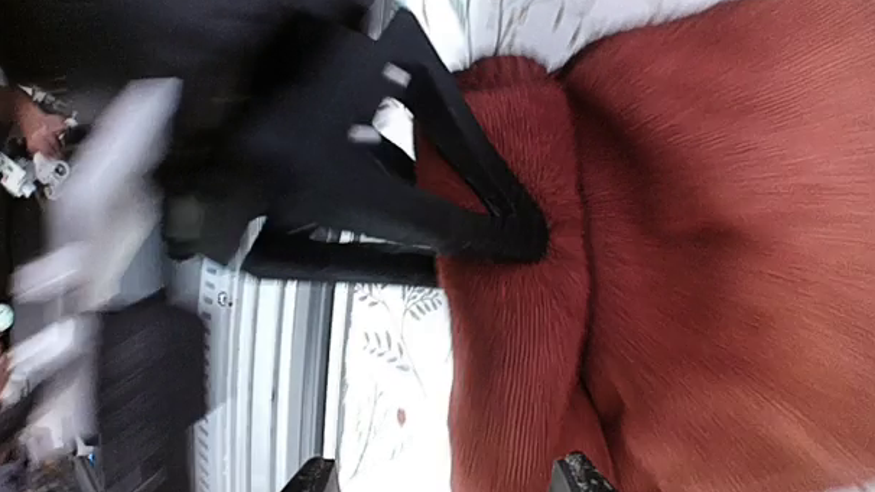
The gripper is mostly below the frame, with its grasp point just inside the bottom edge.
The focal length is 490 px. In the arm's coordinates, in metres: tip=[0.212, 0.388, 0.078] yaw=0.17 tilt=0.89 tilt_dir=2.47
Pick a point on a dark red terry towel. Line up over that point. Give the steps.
Dark red terry towel: pixel (711, 351)
Going straight down, the gripper lands at: (527, 441)
Gap right in the picture ≈ 0.042 m
Gap up in the picture ≈ 0.020 m
Picture right, in the arm's axes = (cos(yaw), sin(yaw)) = (cos(0.17), sin(0.17)) = (0.986, 0.169)
Picture up, in the arm's axes = (-sin(yaw), cos(yaw)) = (-0.169, 0.986)
Move = gap right * picture right + gap up * picture up = 0.042 * (0.986, 0.169) + 0.020 * (-0.169, 0.986) = (0.038, 0.027) m
Goal = tip + move = (0.212, 0.388) + (0.038, 0.027) = (0.250, 0.415) m
Length of the move = sqrt(0.038^2 + 0.027^2) = 0.047 m
Lined up before moving (within 0.02 m)? 0.047 >= 0.02, so no
